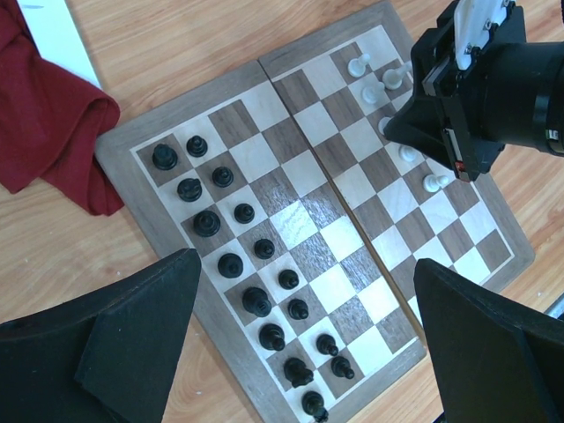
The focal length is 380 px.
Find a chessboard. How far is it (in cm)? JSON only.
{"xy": [299, 184], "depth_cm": 30.9}
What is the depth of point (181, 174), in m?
0.28
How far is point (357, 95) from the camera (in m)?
0.33
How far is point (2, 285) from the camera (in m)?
0.27
